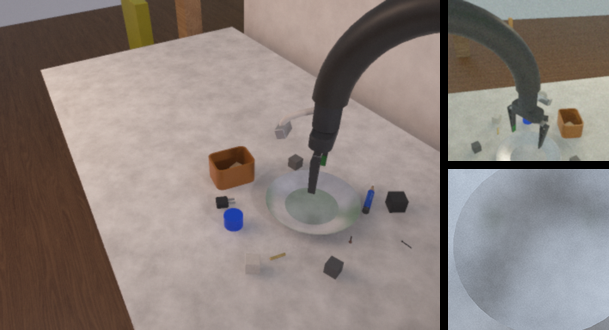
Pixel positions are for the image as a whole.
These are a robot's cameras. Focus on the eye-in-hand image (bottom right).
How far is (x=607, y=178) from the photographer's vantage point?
181 millimetres

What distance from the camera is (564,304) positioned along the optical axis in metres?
0.213

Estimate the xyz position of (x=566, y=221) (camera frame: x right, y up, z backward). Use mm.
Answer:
(24, 17, -192)

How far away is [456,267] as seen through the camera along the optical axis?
20.6cm

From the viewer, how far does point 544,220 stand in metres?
0.192

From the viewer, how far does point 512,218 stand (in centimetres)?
19.2

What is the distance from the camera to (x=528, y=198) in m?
0.187

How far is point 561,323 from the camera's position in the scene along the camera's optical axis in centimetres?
21.9

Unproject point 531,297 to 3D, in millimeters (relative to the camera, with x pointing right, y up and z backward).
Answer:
(2, -34, -212)

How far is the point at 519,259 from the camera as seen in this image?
20.2 cm

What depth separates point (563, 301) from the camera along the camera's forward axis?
212mm
